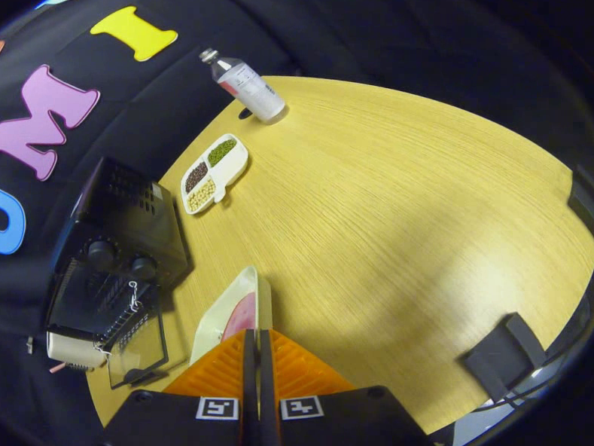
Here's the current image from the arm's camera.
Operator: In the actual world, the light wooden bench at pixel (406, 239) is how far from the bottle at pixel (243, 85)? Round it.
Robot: approx 34 cm
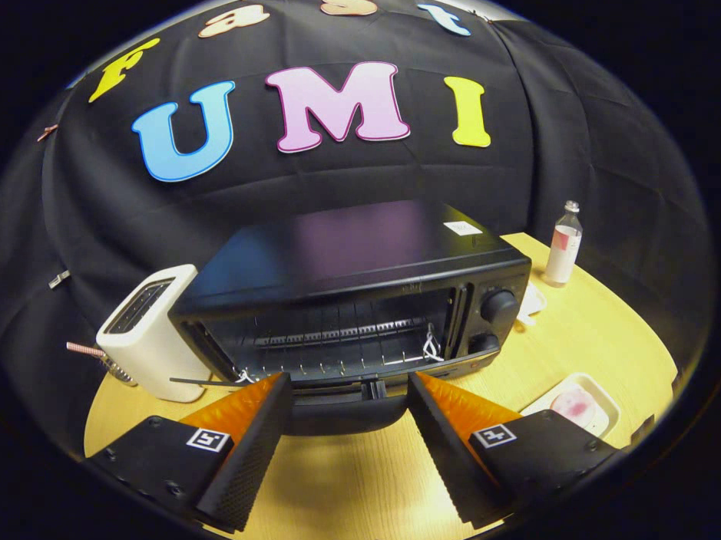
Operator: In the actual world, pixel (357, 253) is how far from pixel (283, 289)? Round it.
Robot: approx 7 cm
